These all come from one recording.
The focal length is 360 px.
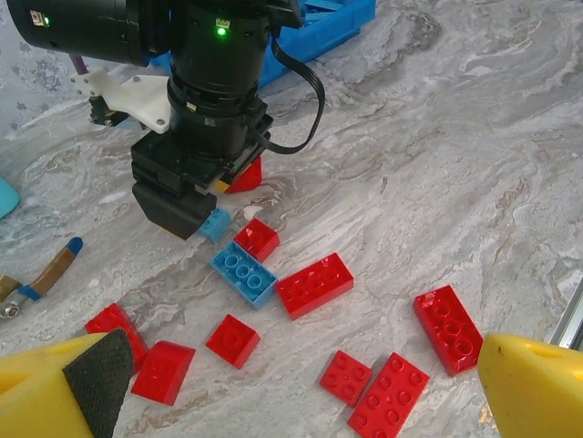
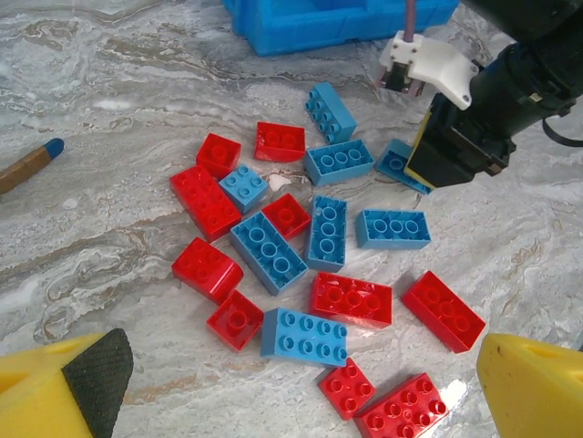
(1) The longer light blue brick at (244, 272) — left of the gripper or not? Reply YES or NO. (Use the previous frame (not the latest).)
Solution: YES
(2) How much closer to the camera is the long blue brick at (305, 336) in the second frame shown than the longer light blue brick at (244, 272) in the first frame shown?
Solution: 0.086 metres
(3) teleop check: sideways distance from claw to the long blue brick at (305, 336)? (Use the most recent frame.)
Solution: right by 0.004 metres
